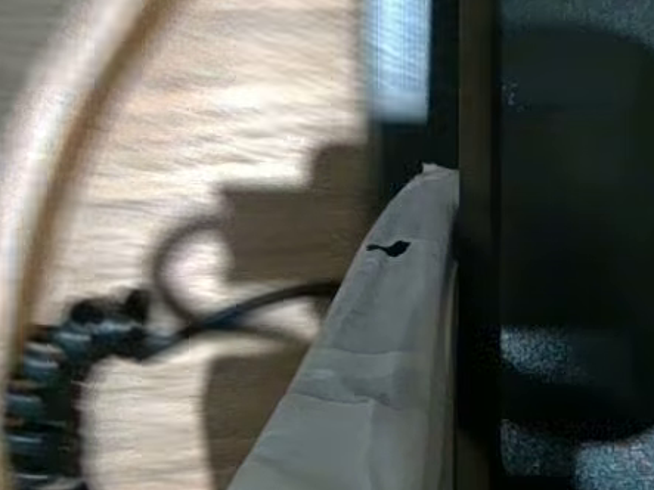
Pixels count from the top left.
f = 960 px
[request] With the surface at (389, 50) as zero, what's the depth of the surface at (338, 226), in millimetres?
[reply] My estimate is 46 mm.
[request] With the surface at (588, 371) as zero, what's the depth of the surface at (45, 189), in millimetres?
[reply] My estimate is 155 mm.
[request] With the surface at (591, 115) as zero, what's the depth of the surface at (391, 83), in millimetres?
[reply] My estimate is 109 mm.
